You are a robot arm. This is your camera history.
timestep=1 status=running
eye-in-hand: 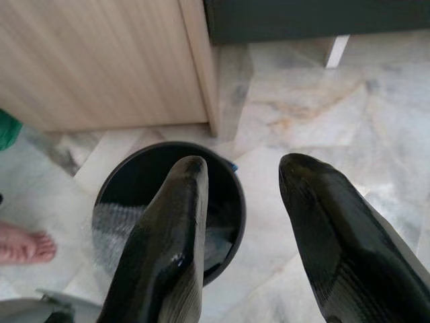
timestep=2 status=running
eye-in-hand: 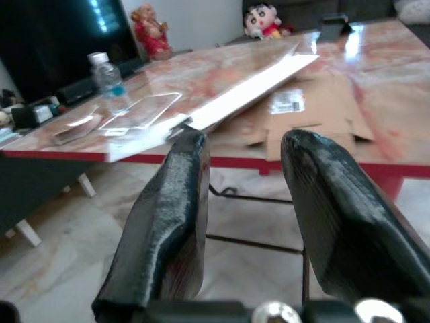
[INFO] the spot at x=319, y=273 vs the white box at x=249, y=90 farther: The white box at x=249, y=90.
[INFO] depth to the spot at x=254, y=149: 13.5 inches.
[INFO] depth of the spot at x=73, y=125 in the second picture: 21.6 inches.
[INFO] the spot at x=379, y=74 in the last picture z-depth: 18.6 inches.
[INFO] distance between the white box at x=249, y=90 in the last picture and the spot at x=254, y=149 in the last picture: 5.6 inches.
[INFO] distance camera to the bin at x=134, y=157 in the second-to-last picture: 22.5 inches.
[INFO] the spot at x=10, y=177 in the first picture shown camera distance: 36.2 inches.
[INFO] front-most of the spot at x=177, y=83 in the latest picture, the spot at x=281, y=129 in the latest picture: The spot at x=281, y=129 in the latest picture.
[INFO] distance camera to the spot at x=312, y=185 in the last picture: 2.8 inches.
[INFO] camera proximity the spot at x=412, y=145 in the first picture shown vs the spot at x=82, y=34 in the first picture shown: The spot at x=82, y=34 in the first picture shown.
